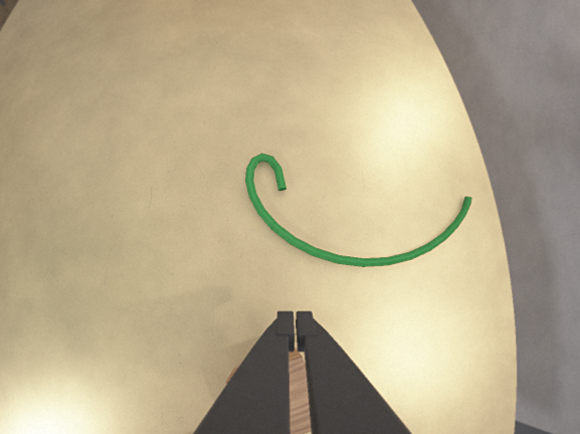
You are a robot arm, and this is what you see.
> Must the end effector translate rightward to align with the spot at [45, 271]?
No
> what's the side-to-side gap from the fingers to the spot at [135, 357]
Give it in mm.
Approximately 105 millimeters to the left.
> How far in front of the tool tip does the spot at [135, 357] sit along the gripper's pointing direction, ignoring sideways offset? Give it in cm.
About 4.8 centimeters along the axis.
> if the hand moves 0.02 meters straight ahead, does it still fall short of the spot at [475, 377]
Yes
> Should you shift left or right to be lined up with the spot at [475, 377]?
Going by the photo, right.
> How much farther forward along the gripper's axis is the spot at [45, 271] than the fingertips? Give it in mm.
67 millimeters from the fingertips.
